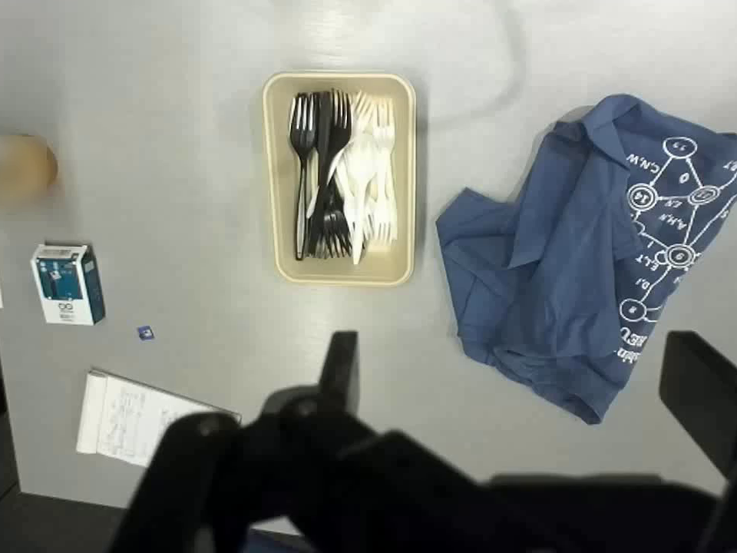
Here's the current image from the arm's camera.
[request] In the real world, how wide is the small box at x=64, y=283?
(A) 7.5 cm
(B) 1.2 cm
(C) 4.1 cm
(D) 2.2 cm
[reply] A
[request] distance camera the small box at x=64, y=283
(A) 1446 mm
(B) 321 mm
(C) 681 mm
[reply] C
